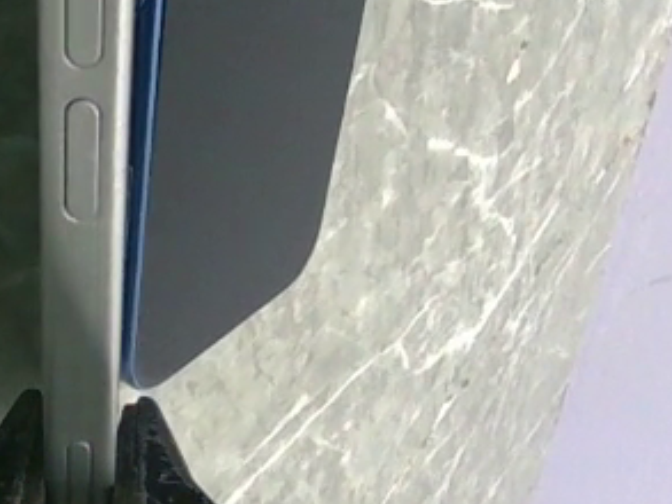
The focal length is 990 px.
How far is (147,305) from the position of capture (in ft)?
0.587

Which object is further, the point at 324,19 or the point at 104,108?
the point at 324,19

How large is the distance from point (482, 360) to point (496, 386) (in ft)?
0.218

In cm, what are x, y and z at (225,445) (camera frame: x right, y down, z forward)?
(-2.9, 5.1, 25.8)

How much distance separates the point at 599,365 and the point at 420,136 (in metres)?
0.569

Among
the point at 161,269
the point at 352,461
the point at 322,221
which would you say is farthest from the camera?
the point at 352,461

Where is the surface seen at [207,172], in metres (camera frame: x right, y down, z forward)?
(-0.024, -0.014, 0.180)

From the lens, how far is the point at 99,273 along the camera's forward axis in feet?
0.337

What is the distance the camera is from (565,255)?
0.607 metres

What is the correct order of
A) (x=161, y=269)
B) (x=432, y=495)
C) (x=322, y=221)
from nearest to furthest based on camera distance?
(x=161, y=269)
(x=322, y=221)
(x=432, y=495)

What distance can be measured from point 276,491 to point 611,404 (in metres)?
0.592

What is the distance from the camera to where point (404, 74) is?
273 mm

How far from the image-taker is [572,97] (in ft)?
1.510

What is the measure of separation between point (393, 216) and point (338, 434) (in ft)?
0.270

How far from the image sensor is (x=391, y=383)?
37.8 cm

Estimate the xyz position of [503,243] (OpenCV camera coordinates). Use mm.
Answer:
(70, -3, 452)

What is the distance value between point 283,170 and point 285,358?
79 millimetres

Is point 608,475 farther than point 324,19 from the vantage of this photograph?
Yes

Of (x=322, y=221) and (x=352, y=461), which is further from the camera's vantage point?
(x=352, y=461)

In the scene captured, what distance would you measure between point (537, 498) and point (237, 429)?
765 millimetres

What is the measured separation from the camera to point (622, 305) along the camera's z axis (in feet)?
2.564

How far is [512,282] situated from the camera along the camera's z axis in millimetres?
496

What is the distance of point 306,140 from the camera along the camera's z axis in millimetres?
211
